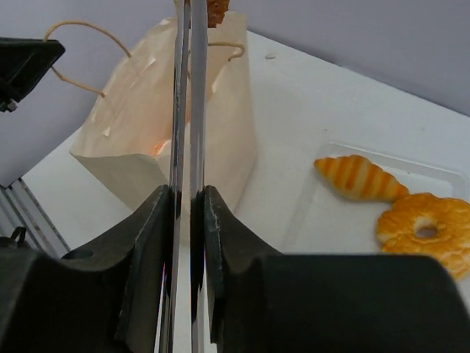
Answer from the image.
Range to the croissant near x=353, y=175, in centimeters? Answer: ~54.9 cm
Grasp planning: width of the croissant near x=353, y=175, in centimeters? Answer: ~7.0 cm
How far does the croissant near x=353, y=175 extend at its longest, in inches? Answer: ~5.0 in
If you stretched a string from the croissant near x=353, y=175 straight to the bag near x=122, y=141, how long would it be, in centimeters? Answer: ~38.1 cm
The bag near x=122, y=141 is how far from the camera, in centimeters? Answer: ~49.9 cm
